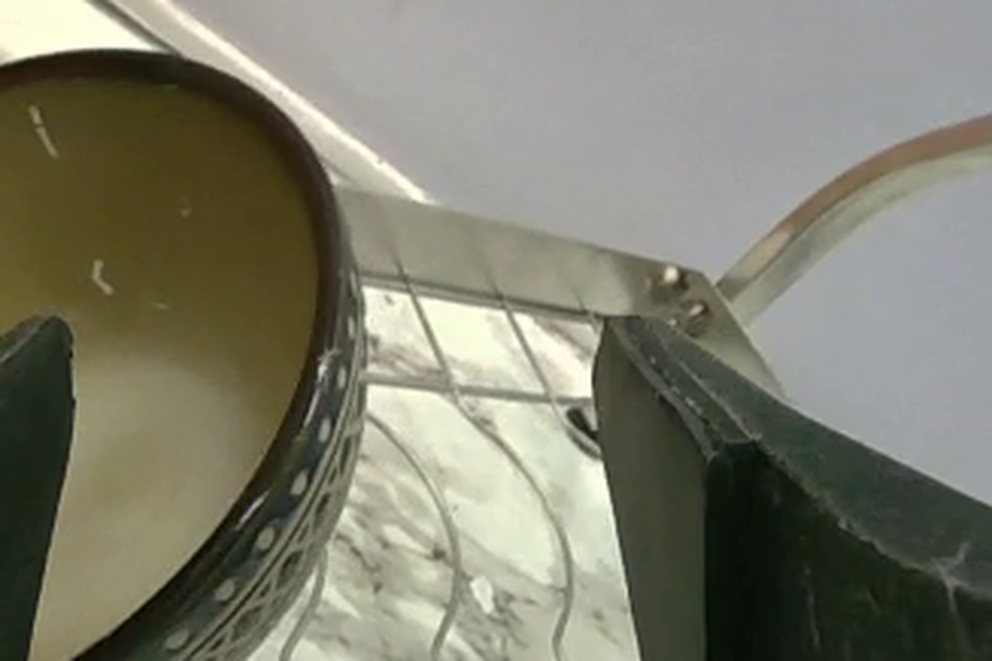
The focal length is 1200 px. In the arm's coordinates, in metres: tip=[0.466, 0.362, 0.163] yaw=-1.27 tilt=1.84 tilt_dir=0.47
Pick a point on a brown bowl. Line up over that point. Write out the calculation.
Brown bowl: pixel (125, 195)
Going straight down, the gripper lands at: (316, 366)
Error right in the image ≈ -0.025 m
Error up in the image ≈ 0.053 m
Image right, in the arm's axes = (cos(yaw), sin(yaw)) = (cos(-1.27), sin(-1.27)) = (0.296, -0.955)
Image up, in the arm's axes = (-sin(yaw), cos(yaw)) = (0.955, 0.296)
Move = error right × image right + error up × image up = -0.025 × (0.296, -0.955) + 0.053 × (0.955, 0.296) = (0.043, 0.040) m
New position = tip + move = (0.466, 0.362) + (0.043, 0.040) = (0.509, 0.402) m
Length of the move = √(0.043² + 0.040²) = 0.059 m
Lined up to begin with (within 0.02 m)? 0.059 ≥ 0.02, so no
